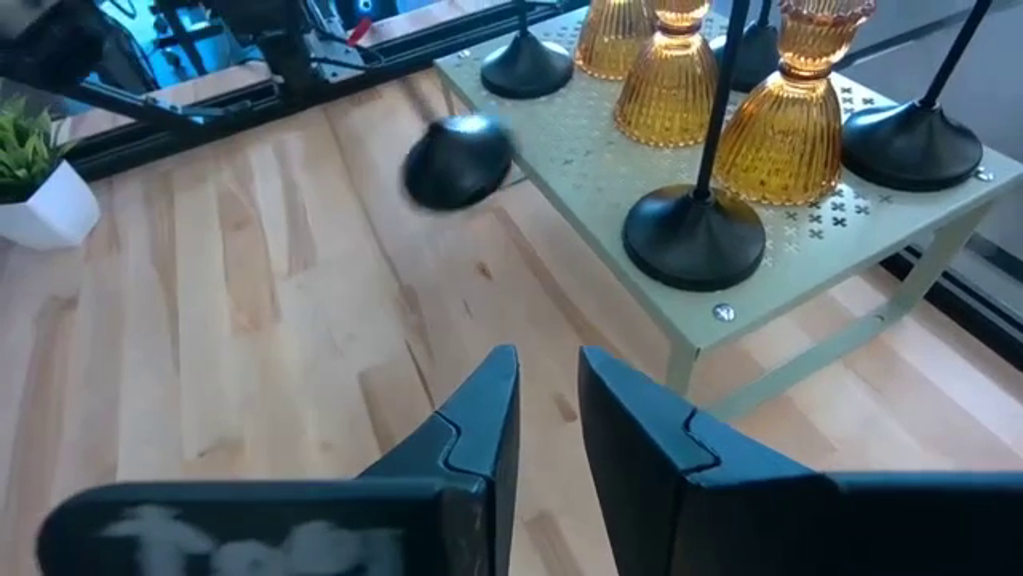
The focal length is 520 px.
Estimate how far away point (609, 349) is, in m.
0.388
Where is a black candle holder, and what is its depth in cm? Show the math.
Position in the image: (528, 69)
Endpoints: (507, 45), (569, 80)
Size in the image = √((569 - 507)² + (80 - 45)²) = 71 px
Real size ≈ 5.1 cm
Depth = focal length × real size / size in the image = 520 × 5.1 / 71 = 37.4 cm
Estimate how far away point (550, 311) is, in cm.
41.6
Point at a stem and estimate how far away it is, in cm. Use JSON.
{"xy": [929, 103], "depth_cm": 26.2}
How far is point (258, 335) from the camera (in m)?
0.435
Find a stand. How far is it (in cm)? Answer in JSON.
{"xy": [911, 151], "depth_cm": 26.4}
